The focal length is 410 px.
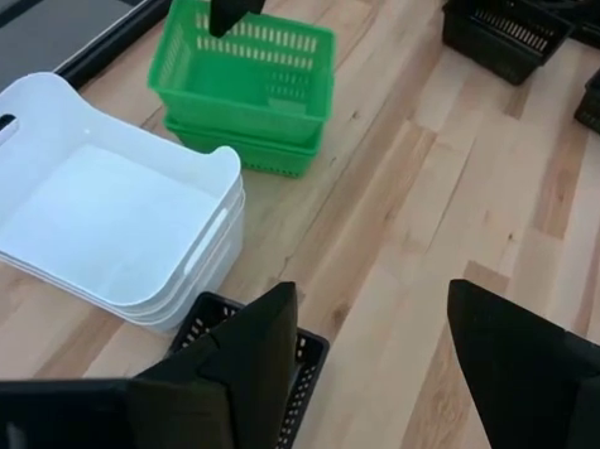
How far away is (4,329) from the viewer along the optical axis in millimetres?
370

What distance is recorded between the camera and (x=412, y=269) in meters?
0.407

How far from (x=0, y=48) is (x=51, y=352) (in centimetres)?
175.2

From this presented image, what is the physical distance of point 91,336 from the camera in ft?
1.211

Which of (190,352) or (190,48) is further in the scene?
(190,48)

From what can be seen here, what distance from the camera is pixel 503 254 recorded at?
1.370 ft

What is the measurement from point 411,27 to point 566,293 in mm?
423

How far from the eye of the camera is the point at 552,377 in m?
0.059

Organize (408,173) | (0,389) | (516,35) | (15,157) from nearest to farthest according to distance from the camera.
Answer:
(0,389), (15,157), (408,173), (516,35)

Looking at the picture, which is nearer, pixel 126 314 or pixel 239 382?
pixel 239 382

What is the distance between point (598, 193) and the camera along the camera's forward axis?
0.459 metres

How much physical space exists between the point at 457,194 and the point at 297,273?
8.07 inches

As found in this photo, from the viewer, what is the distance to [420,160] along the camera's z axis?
0.473 metres

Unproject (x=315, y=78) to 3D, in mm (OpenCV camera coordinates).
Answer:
(17, -157, 442)

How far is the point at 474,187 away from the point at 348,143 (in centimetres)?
15.6

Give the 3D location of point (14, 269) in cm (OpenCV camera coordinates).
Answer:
(-26.2, 4.2, 39.7)

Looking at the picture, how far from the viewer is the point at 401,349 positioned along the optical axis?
36.9 cm

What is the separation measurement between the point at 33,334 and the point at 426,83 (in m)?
0.515

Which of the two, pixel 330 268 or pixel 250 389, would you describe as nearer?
pixel 250 389

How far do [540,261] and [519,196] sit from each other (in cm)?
8.3

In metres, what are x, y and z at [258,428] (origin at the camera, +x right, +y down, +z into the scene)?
(-0.007, 0.036, 0.072)

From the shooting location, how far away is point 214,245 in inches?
12.51

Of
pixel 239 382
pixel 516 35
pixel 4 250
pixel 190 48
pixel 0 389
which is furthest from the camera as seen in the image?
pixel 516 35
